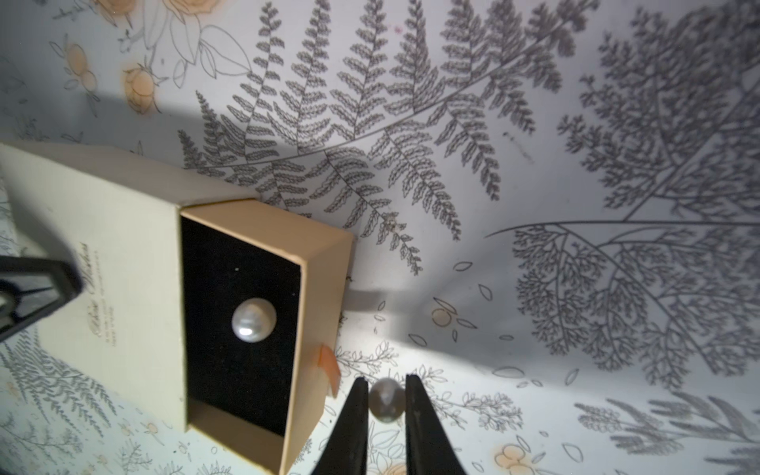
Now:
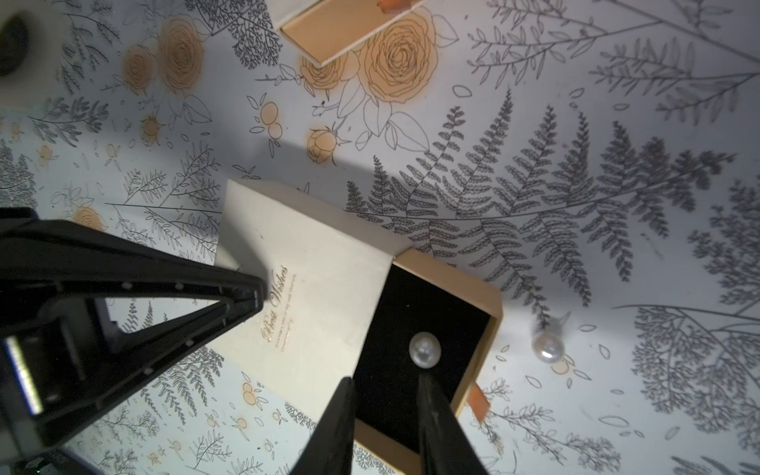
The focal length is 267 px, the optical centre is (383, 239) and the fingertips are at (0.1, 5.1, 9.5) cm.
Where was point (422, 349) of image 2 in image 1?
[245, 320]
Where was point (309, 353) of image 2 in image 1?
[137, 343]
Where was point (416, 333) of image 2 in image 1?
[244, 301]
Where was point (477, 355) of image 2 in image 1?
[302, 316]
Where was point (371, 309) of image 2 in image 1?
[177, 278]
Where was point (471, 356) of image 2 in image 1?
[297, 318]
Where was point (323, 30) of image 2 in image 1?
out of view
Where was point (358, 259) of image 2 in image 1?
[146, 217]
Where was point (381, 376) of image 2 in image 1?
[233, 358]
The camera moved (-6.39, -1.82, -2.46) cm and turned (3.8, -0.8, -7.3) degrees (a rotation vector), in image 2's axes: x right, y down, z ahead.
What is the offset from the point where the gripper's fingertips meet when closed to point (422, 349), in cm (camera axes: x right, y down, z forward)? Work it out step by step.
Match in image 1: (245, 320)
Lens distortion: small
Without the rotation = (245, 320) rotated by (-3.8, 0.8, 7.3) degrees = (237, 321)
Disparity in x = 237 − 422 = -185 px
Pixels from centre = 237 − 383 = -146 px
Depth = (focal length × move right − pixels from centre × move ahead) ÷ disparity = (267 × (-6.39) − (-146) × (-2.46)) ÷ (-185) = (-1706.13 − 359.16) ÷ (-185) = -2065.29 ÷ (-185) = 11.2 cm
Right of the camera ≈ 1.6 cm
Down from the camera ≈ 4.3 cm
From the fingertips = (right, down, depth) − fingertips = (1.6, 4.3, 11.2) − (0.1, 5.1, 9.5) = (1.5, -0.8, 1.7) cm
Between the fingers? no
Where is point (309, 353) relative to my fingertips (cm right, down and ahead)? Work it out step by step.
Match in image 1: (137, 343)
Lens distortion: small
Without the rotation = (137, 343) rotated by (-3.8, 0.8, 7.3) degrees = (126, 330)
Disparity in x = 126 − 309 = -183 px
Pixels from centre = 126 − 383 = -257 px
Depth = (focal length × move right − pixels from centre × move ahead) ÷ disparity = (267 × (-6.39) − (-257) × (-2.46)) ÷ (-183) = (-1706.13 − 632.22) ÷ (-183) = -2338.35 ÷ (-183) = 12.8 cm
Right of the camera ≈ -3.5 cm
Down from the camera ≈ 5.1 cm
From the fingertips = (right, down, depth) − fingertips = (-3.5, 5.1, 12.8) − (0.1, 5.1, 9.5) = (-3.6, 0.0, 3.3) cm
Between the fingers? no
